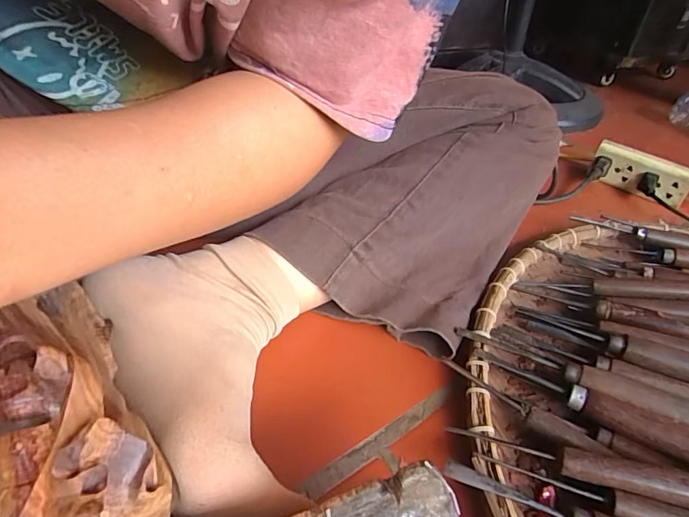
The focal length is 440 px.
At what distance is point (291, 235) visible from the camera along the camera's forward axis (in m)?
0.33

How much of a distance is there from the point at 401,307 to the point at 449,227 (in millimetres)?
87

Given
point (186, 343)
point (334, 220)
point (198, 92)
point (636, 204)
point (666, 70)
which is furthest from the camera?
point (666, 70)

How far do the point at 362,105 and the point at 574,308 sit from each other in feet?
0.82

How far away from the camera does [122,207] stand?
15.2 centimetres

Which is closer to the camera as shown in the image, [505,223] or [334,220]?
[334,220]

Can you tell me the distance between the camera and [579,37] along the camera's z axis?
1.00 m

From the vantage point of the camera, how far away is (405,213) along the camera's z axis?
0.34m

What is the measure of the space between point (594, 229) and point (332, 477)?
0.38 meters

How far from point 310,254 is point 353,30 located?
0.523 feet

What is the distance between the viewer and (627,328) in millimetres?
320

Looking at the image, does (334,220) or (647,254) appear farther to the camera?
(647,254)

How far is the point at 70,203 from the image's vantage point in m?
0.14

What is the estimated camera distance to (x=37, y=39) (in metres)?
0.25

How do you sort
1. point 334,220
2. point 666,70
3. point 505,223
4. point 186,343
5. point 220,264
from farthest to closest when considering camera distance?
point 666,70 → point 505,223 → point 334,220 → point 220,264 → point 186,343

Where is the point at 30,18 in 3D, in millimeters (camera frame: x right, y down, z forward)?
(-168, -130, 250)

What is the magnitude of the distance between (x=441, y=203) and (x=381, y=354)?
0.433 ft

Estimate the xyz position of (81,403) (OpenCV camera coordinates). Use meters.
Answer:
(-0.079, 0.044, 0.144)

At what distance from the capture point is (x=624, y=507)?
0.22m

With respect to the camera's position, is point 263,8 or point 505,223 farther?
point 505,223

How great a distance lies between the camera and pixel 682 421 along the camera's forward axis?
25.2 centimetres

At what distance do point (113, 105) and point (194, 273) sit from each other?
0.368ft

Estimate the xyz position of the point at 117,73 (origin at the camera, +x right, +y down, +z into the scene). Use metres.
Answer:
(-0.137, -0.113, 0.278)
